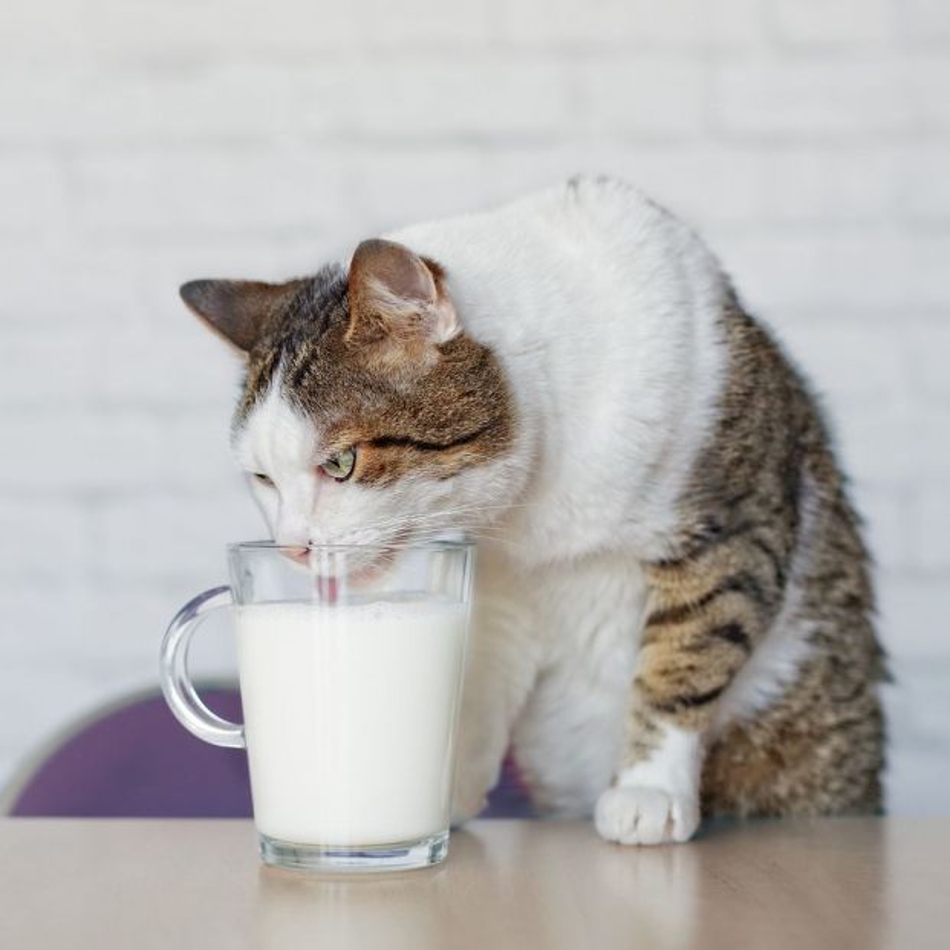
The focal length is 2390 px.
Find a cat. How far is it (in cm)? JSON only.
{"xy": [585, 502], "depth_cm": 98.9}
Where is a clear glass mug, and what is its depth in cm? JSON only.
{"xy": [341, 695], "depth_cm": 82.1}
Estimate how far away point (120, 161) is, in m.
1.441
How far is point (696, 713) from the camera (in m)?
0.983
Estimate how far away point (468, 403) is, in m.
0.955
